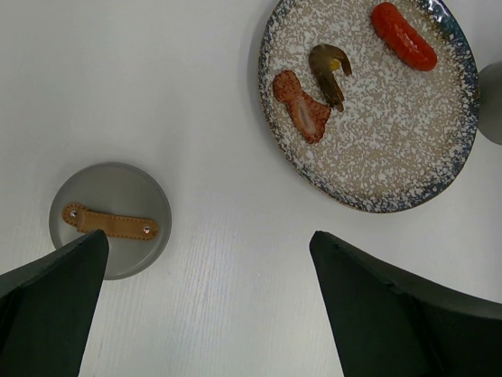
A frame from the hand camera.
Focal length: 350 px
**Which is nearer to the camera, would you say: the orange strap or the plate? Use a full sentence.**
Of the orange strap and the plate, the one in front from the camera's view is the orange strap.

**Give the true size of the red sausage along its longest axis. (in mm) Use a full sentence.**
Based on the photo, the length of the red sausage is estimated at 93mm.

